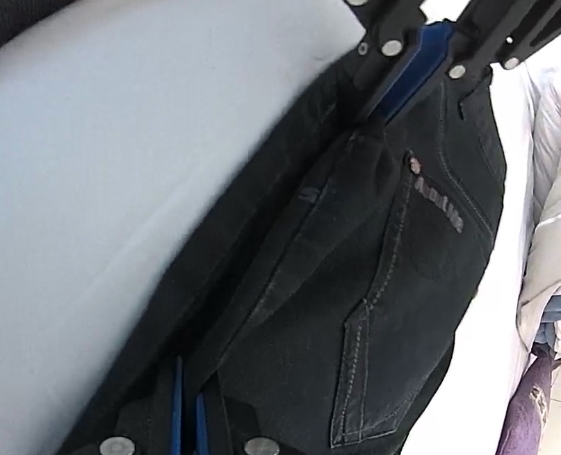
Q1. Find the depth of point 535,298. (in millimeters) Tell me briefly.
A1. Point 535,298 appears at a camera distance of 686 millimetres.

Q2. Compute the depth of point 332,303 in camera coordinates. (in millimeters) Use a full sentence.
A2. From where the picture was taken, point 332,303 is about 174 millimetres away.

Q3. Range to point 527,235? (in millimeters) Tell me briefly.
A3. The scene depth at point 527,235 is 695 millimetres.

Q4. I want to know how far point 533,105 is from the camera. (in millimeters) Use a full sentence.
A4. The estimated depth of point 533,105 from the camera is 760 millimetres.

